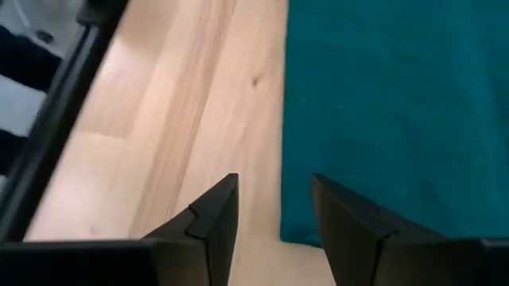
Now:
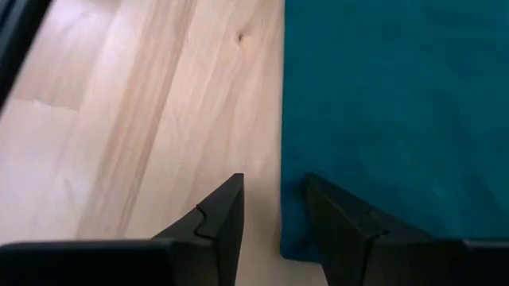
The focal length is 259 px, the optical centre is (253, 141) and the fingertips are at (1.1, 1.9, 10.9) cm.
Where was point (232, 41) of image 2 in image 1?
[248, 86]
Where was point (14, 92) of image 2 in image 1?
[78, 126]
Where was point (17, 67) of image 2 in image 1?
[80, 106]
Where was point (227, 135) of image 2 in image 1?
[245, 158]
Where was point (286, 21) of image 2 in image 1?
[287, 65]
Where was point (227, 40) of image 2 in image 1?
[244, 85]
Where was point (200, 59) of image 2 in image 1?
[224, 100]
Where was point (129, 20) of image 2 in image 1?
[167, 69]
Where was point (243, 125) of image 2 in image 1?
[258, 150]
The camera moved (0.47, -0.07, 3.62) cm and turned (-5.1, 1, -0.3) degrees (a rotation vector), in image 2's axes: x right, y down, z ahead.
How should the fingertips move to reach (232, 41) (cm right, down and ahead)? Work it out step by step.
Same point in image 1: (248, 86)
Lens distortion: small
Corrected for the turn = (248, 86) rotated by (5.1, -1, 0.3) degrees = (244, 61)
Disparity in y = 61 - 41 = 20 px
Pixels from centre = 61 - 141 = -80 px
Depth = (focal length * move down - pixels from centre * move ahead) / disparity = (259 * (-0.07) - (-80) * 3.62) / 20 = (-18.13 - (-289.6)) / 20 = 271.47 / 20 = 13.6 cm
Right of the camera = (x - centre x) * depth / focal length = (232 - 253) * 13.6 / 259 = -1.1 cm
Down from the camera = (y - centre y) * depth / focal length = (41 - 141) * 13.6 / 259 = -5.3 cm
From the fingertips = (right, down, depth) - fingertips = (-1.1, -5.3, 13.6) - (1.1, 1.9, 10.9) = (-2.2, -7.2, 2.7) cm
If I closed now, would that point be between the fingertips? no
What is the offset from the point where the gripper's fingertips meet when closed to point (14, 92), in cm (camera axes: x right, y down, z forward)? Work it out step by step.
Same point in image 1: (78, 126)
Lens distortion: small
Corrected for the turn = (78, 126) rotated by (5.1, -1, 0.3) degrees = (70, 101)
Disparity in x = 70 - 14 = 56 px
Pixels from centre = 70 - 253 = -183 px
Depth = (focal length * move right - pixels from centre * move ahead) / disparity = (259 * 0.47 - (-183) * 3.62) / 56 = (121.73 - (-662.46)) / 56 = 784.19 / 56 = 14.0 cm
Right of the camera: about -13.1 cm
Down from the camera: about -2.7 cm
From the fingertips = (right, down, depth) - fingertips = (-13.1, -2.7, 14.0) - (1.1, 1.9, 10.9) = (-14.2, -4.6, 3.1) cm
If I closed now, would that point be between the fingertips? no
